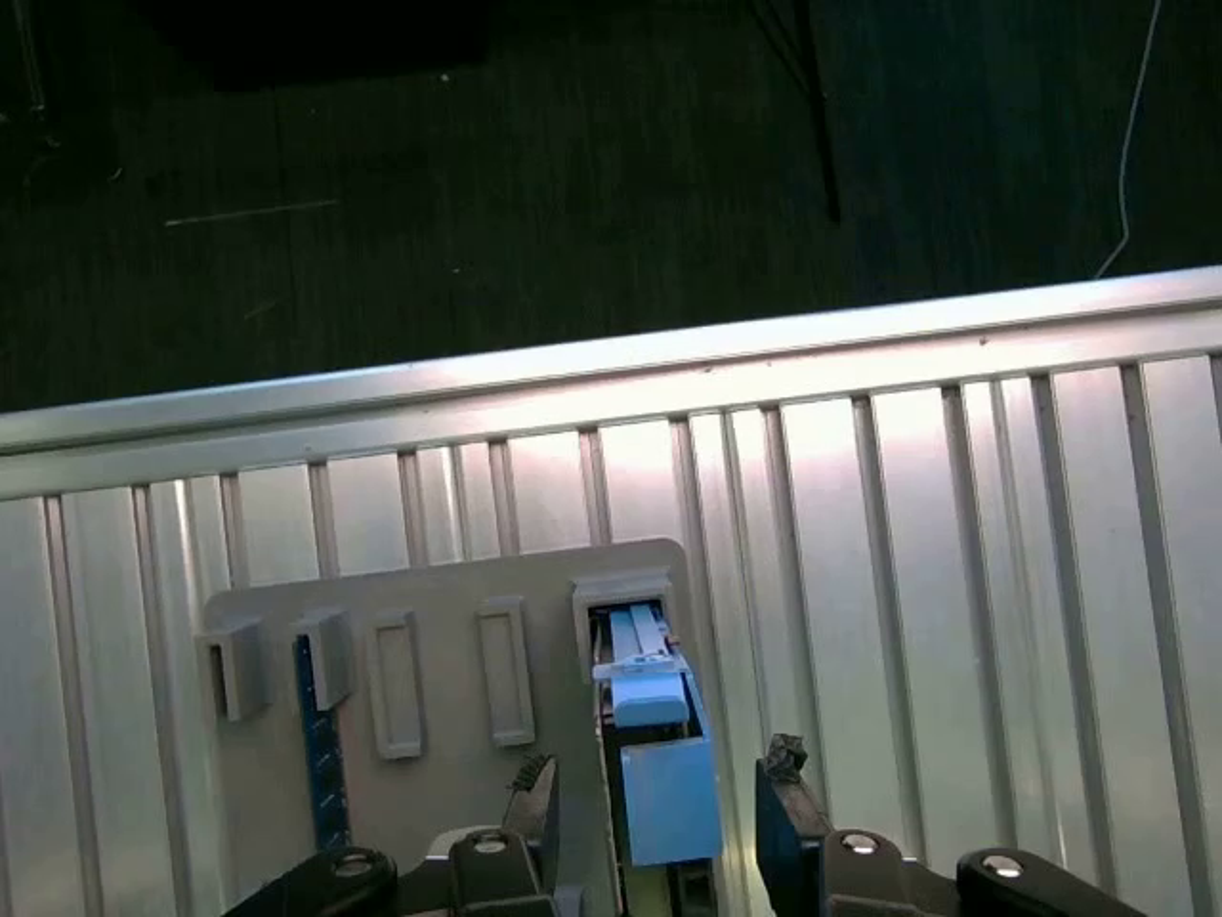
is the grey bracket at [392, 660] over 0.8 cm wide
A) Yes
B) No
A) Yes
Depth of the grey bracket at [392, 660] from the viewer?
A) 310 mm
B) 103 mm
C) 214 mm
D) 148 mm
A) 310 mm
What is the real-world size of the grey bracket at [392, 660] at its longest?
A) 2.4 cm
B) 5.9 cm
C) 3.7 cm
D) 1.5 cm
B) 5.9 cm
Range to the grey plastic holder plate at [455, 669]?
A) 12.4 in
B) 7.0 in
A) 12.4 in
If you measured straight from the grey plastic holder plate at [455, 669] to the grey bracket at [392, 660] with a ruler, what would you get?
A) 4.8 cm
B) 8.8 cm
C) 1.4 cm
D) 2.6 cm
D) 2.6 cm
